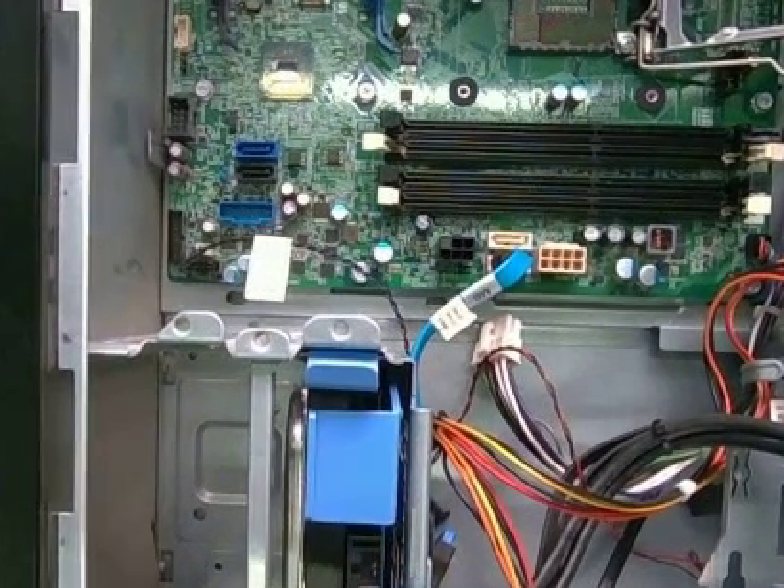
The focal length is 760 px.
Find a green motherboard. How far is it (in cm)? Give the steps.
Location: (401, 89)
Edge pixels: (169, 93), (777, 93)
Span in the image = 777 - 169 = 608 px
Actual span ≈ 24.4 cm
Depth = focal length * actual span / span in the image = 760 * 24.4 / 608 = 30.5 cm
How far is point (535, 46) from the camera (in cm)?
30.1
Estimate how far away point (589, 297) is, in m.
0.314
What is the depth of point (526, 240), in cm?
30.2
